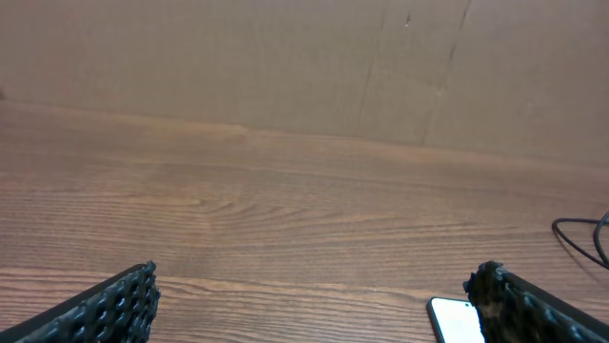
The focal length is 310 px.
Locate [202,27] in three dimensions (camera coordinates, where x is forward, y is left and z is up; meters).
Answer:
(0.524, 0.176, 0.247)

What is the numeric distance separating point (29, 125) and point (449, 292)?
0.653 m

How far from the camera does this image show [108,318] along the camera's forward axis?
0.071 m

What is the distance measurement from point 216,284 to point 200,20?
0.439m

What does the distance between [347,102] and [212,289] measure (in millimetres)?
434

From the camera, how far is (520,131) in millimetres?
647

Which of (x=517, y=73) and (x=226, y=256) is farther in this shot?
(x=517, y=73)

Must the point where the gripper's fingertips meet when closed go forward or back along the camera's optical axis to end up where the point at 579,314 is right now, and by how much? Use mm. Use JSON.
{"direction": "back", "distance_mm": 31}

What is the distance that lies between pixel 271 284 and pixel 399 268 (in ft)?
0.460

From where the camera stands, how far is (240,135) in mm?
566

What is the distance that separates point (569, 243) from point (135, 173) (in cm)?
59.9

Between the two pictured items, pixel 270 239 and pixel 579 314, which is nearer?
pixel 579 314

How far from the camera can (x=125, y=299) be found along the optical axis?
0.077m

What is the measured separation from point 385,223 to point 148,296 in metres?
0.347

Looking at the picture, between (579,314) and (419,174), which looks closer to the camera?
(579,314)

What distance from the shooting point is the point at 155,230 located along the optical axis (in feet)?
1.102

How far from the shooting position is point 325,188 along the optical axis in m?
0.454

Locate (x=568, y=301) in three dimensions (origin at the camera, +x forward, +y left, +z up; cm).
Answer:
(32.7, -28.1, -13.8)

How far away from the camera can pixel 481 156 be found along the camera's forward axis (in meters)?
0.641

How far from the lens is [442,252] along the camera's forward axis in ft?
1.203

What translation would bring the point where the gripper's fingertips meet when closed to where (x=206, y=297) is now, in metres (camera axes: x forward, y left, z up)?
(0.178, 0.086, -0.078)

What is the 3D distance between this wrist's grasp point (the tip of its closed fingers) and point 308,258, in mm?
242

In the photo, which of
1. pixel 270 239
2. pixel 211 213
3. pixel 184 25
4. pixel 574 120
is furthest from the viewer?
pixel 574 120

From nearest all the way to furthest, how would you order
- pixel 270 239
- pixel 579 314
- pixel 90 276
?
pixel 579 314
pixel 90 276
pixel 270 239

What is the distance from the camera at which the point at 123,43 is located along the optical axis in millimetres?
529

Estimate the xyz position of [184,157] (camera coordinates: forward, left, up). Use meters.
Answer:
(0.475, 0.187, 0.022)

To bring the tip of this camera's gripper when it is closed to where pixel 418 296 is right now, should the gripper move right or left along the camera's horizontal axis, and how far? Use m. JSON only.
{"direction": "right", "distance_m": 0.113}
